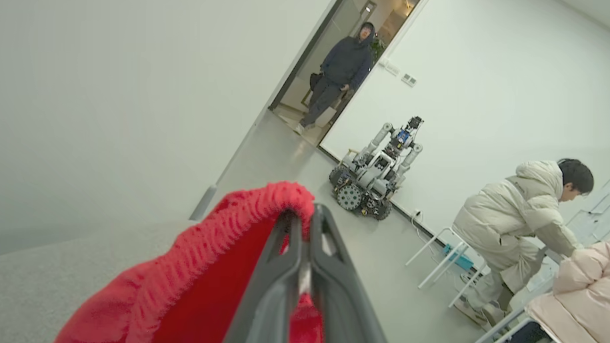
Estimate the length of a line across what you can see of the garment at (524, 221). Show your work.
Actual size ≈ 55.1 cm
Edges: (479, 253), (560, 197)
Apparent size = √((560 - 479)² + (253 - 197)²) = 98 px
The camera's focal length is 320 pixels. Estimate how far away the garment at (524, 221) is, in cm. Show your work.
Depth = focal length · actual size / apparent size = 320 · 55.1 / 98 = 179.9 cm
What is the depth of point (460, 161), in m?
3.234
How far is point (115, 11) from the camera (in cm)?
53.6
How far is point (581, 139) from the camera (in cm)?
284.4
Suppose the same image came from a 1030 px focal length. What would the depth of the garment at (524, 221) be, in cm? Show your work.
Depth = focal length · actual size / apparent size = 1030 · 55.1 / 98 = 579.1 cm
